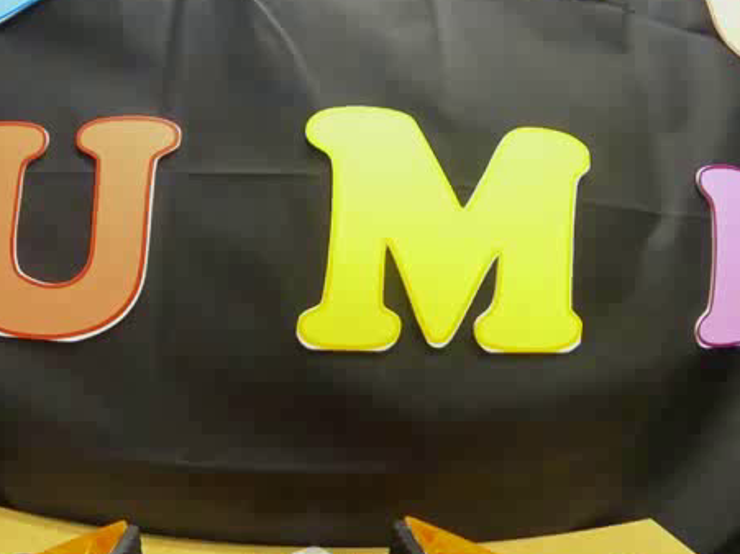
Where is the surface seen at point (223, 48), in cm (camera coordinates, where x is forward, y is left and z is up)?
(56.8, 16.4, 32.2)

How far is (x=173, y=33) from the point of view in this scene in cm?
55.6

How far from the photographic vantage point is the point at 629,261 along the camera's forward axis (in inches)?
24.67

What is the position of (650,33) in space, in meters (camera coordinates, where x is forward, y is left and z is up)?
(0.657, -0.459, 0.435)

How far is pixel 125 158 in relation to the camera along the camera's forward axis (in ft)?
1.77

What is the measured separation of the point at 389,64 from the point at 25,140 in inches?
17.90

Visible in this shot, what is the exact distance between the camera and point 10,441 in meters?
0.52

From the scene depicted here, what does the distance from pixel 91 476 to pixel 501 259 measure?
58.1 centimetres

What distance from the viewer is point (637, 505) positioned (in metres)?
0.65

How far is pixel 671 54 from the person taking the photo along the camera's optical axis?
65.0 centimetres

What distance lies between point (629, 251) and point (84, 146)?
0.69 metres

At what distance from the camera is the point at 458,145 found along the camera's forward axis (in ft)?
1.96

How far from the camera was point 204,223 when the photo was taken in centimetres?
55.2

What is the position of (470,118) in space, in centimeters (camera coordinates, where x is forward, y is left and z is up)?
(60.4, -12.6, 21.6)

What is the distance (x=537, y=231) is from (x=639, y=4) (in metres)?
0.51

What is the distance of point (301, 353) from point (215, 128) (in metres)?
0.31

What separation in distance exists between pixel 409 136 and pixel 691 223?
430 mm

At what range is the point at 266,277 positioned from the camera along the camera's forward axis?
0.56 metres
